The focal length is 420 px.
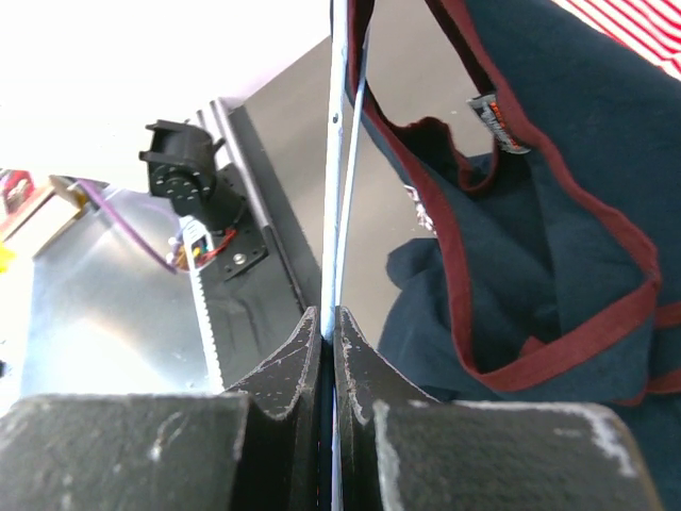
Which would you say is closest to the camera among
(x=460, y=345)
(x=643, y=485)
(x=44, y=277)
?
(x=643, y=485)

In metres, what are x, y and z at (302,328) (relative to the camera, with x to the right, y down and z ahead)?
(-0.011, 0.020, 0.119)

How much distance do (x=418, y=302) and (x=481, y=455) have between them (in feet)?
1.042

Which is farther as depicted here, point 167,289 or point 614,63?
point 167,289

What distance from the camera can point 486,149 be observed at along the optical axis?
44.1 centimetres

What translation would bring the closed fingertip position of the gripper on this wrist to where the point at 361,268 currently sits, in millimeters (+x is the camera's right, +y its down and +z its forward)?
(26, -10, 301)

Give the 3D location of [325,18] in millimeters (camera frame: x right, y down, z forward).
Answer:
(-27, -428, 737)

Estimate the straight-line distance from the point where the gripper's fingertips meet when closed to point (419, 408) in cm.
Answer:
11.6

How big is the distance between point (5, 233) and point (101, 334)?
333 mm

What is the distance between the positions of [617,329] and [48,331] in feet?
2.517

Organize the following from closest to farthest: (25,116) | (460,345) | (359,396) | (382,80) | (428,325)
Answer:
(359,396)
(460,345)
(428,325)
(25,116)
(382,80)

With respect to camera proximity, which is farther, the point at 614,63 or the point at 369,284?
the point at 369,284

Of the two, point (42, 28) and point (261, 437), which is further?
point (42, 28)

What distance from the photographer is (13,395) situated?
62.8cm

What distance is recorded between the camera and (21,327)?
70.8 cm

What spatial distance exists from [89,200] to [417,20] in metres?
0.662

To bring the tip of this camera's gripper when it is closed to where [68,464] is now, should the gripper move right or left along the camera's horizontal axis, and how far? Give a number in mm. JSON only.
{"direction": "left", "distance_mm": 17}

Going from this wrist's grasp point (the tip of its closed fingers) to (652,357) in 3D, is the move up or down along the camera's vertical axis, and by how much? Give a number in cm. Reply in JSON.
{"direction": "down", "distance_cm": 4.5}

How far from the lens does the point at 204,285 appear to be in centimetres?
54.2

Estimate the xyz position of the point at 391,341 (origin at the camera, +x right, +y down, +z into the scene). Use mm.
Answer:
(42, 69, 350)

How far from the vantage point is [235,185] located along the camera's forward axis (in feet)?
1.989

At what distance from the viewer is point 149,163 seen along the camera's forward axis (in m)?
0.440

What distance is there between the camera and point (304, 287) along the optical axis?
1.563 feet

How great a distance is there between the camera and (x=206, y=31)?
0.687m

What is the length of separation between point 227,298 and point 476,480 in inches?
19.88

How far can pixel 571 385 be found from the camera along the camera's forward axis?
0.259 meters

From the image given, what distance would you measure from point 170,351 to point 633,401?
472 millimetres
